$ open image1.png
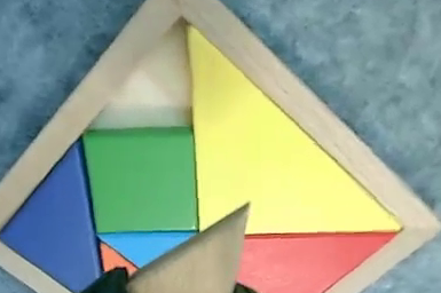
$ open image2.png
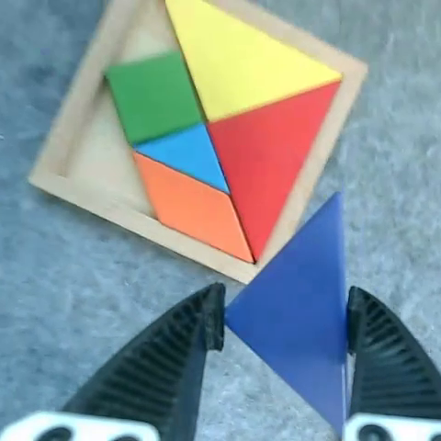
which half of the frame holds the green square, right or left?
Left
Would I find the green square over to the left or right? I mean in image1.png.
Left
